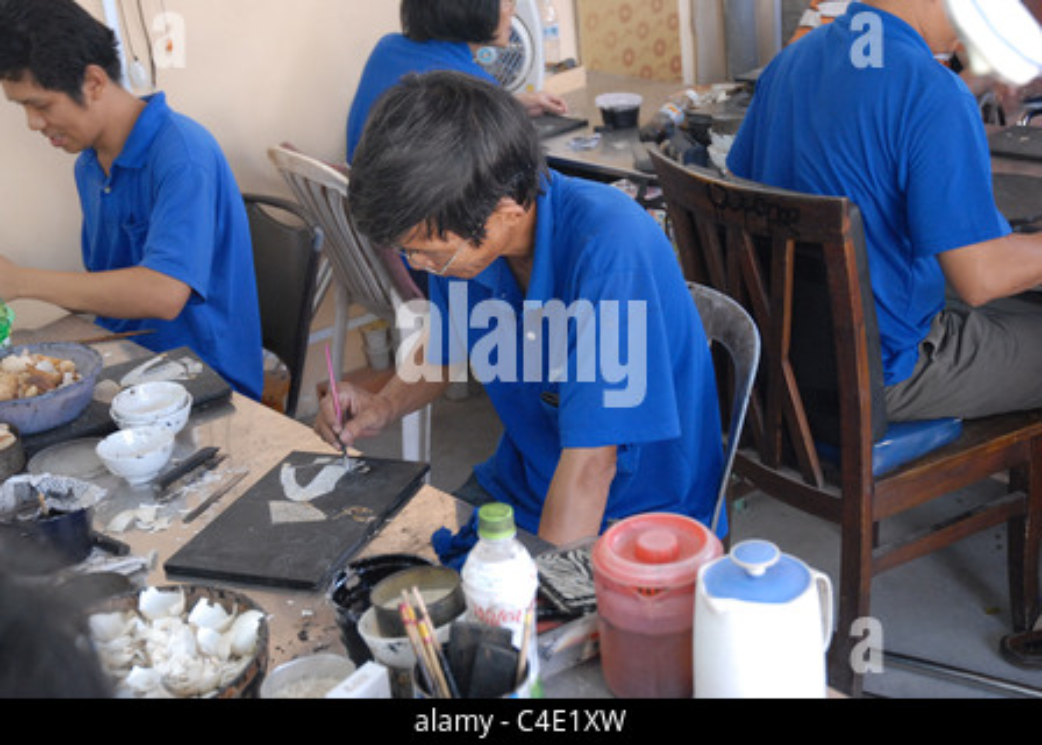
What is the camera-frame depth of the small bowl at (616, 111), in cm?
335.2
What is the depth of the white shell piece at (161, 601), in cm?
122.5
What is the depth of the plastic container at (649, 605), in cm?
104.2
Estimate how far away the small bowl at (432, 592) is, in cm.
115.9
